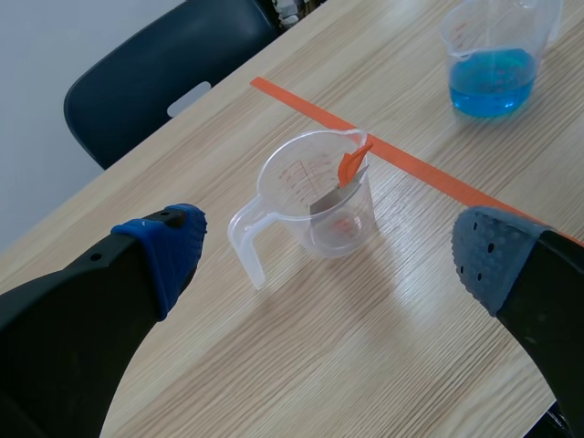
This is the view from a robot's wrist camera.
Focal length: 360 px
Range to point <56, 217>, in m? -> That's 0.544 m.
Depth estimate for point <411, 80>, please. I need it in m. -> Around 0.440 m.
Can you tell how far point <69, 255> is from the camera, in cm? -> I'd estimate 47.8 cm.
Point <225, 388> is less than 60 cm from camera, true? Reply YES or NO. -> YES
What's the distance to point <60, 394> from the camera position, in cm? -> Close to 6.8 cm.
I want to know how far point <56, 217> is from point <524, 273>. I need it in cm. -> It's about 62.3 cm.
